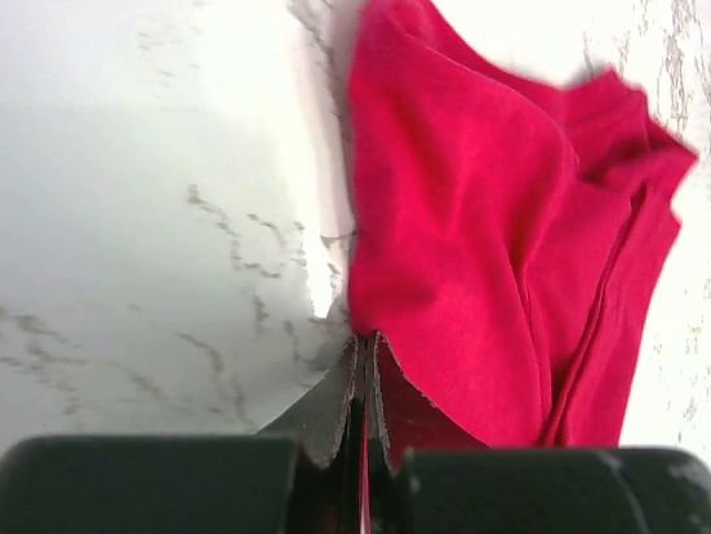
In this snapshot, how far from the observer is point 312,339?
14.0 centimetres

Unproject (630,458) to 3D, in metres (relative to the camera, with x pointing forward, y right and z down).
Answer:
(0.032, 0.018, 0.013)

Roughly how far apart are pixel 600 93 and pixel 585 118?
1.7cm

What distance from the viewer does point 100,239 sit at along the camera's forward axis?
4.02 inches

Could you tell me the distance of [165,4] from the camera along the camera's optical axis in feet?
0.342

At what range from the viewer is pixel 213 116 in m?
0.114

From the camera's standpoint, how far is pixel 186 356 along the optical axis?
0.117m

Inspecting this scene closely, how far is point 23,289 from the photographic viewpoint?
0.095 m

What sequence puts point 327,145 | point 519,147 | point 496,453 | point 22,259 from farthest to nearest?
point 519,147 > point 327,145 > point 22,259 > point 496,453

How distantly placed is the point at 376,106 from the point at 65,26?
7.4 cm

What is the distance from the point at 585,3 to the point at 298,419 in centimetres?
21.3

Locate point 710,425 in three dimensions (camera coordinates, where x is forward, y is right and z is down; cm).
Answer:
(46.0, 33.5, 14.9)

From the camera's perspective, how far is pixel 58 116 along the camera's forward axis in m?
0.095

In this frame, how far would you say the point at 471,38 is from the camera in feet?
0.547

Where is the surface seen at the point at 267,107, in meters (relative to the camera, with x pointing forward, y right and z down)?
(0.122, -0.021, -0.038)

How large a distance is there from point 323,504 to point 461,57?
14.9 cm

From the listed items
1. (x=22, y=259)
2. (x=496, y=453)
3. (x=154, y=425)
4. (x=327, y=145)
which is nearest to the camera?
(x=496, y=453)

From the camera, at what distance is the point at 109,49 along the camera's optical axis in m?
0.099

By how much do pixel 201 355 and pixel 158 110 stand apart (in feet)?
0.181

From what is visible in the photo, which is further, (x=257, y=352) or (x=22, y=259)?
(x=257, y=352)

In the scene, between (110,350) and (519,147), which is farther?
(519,147)

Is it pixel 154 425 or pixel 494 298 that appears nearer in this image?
pixel 154 425

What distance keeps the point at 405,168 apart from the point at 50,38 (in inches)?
3.48
